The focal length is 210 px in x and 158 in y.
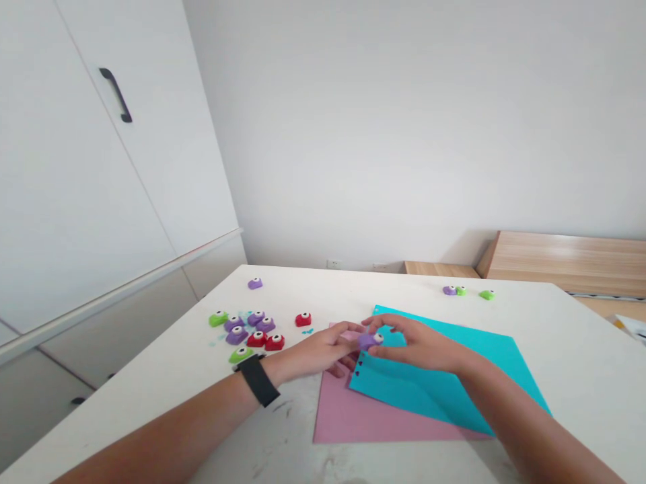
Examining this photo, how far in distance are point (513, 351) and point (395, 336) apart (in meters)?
0.288

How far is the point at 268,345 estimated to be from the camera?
416 mm

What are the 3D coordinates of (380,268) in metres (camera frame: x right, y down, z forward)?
(0.353, 0.218, 1.248)

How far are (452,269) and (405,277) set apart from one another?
730mm

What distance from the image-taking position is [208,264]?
3.285ft

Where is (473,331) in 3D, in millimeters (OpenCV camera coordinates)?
(328, 262, 411)

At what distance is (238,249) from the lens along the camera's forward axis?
1166mm

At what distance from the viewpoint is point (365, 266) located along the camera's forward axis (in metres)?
1.296

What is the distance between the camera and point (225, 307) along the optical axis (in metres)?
0.549

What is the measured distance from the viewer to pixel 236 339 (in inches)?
16.96

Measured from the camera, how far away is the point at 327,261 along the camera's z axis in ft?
4.531

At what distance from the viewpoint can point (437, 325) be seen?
0.435m

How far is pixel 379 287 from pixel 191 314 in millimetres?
449

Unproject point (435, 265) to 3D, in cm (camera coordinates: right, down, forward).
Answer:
(67.5, 18.7, 116.3)

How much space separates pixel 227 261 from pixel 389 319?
3.146 ft

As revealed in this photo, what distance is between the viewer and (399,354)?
0.919ft
